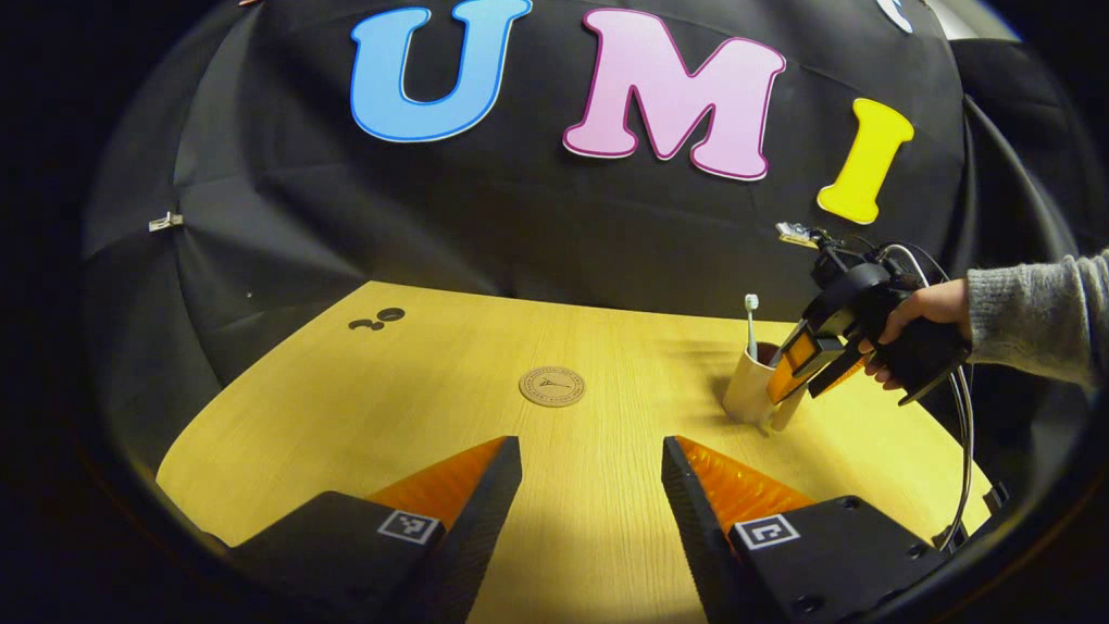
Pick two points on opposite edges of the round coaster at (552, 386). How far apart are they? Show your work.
Actual span ≈ 9.3 cm
Opposite edges: (519, 386), (585, 386)
Span in pixels = 585 - 519 = 66 px
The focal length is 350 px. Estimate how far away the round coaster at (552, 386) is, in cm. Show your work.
Distance from the camera = focal length × actual span / span in pixels = 350 × 9.3 / 66 = 49.3 cm
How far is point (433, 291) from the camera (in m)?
0.687
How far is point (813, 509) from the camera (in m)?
0.069
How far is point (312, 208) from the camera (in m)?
0.496
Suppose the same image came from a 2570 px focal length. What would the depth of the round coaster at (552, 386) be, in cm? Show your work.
Distance from the camera = focal length × actual span / span in pixels = 2570 × 9.3 / 66 = 362.1 cm
